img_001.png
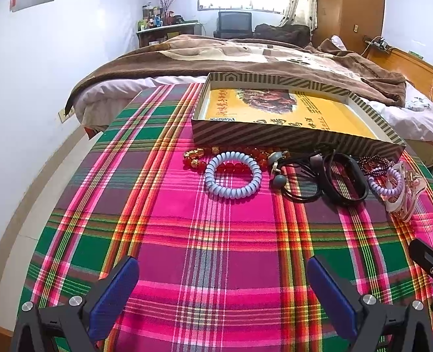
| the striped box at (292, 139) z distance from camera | 23 centimetres |
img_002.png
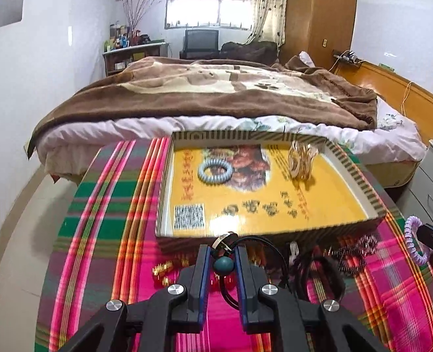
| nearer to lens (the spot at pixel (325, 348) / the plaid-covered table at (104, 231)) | the spot at pixel (325, 348) |
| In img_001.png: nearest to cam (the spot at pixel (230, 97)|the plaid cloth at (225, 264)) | the plaid cloth at (225, 264) |
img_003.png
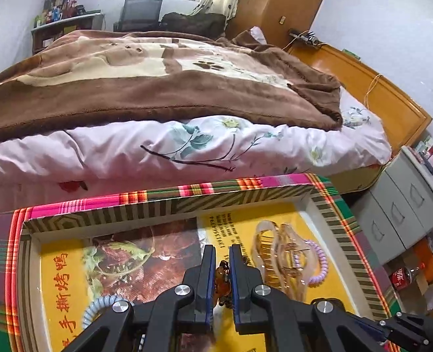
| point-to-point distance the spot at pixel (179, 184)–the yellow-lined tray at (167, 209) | 23 centimetres |
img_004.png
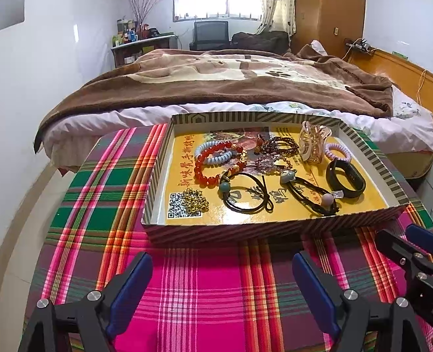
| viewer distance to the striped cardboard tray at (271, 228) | 17 centimetres |
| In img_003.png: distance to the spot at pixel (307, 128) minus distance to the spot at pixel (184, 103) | 16 centimetres |
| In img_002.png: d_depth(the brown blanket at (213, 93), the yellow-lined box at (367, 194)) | 55 centimetres |
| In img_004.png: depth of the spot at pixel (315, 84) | 84 centimetres |
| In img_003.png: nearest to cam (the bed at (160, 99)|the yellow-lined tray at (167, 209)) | the yellow-lined tray |
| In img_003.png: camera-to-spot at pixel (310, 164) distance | 53 centimetres |
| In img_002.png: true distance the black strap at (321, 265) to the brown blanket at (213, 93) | 78 centimetres |
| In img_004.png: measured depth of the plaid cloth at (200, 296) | 15 centimetres |
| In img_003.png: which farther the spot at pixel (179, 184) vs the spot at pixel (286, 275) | the spot at pixel (179, 184) |
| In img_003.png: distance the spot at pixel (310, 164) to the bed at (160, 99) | 43 centimetres |
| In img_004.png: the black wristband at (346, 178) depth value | 25 centimetres |
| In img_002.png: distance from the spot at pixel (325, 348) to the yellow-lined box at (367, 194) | 32 centimetres |
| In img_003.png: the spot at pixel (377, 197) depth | 76 centimetres |
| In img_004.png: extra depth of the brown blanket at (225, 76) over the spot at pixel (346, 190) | 61 centimetres |
